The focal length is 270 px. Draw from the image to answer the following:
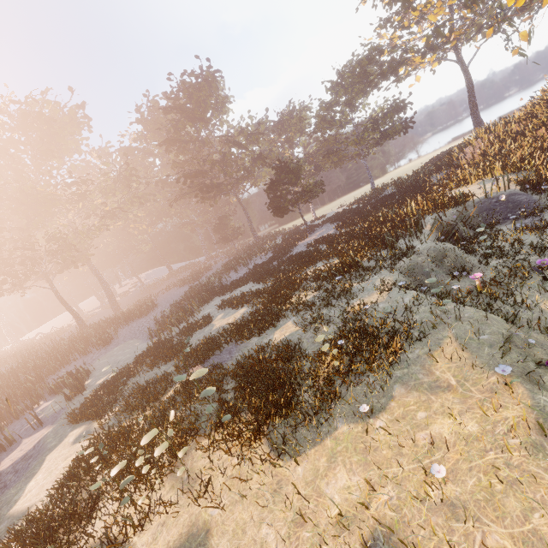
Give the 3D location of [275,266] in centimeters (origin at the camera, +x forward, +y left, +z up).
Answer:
(2381, -11, 63)

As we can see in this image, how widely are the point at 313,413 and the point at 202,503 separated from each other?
3.08m

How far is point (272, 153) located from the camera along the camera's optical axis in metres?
41.6

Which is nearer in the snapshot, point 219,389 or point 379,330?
point 379,330

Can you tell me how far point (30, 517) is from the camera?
773cm

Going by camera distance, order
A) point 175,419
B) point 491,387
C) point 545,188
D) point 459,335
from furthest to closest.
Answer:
point 545,188 → point 175,419 → point 459,335 → point 491,387

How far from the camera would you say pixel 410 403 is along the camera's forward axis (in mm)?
5762

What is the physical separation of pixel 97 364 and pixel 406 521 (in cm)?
2673

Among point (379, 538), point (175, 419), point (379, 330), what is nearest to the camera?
point (379, 538)

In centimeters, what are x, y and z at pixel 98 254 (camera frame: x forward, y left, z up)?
(6469, 4134, 455)

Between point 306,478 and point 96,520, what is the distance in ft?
18.9

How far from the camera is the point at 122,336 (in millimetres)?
29750

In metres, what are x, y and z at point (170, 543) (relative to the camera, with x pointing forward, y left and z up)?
(5.52, 2.08, -5.42)

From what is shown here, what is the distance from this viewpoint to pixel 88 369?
21.4m

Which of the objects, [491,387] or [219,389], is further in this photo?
[219,389]

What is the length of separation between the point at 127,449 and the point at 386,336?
9291mm

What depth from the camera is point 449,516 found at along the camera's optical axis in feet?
13.1

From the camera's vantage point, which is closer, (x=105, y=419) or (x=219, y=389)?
(x=219, y=389)

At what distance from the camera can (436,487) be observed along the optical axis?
13.9ft

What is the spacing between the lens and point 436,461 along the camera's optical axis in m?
4.64

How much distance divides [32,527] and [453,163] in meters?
33.9

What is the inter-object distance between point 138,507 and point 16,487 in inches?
305

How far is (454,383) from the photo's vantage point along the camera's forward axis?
18.7 feet
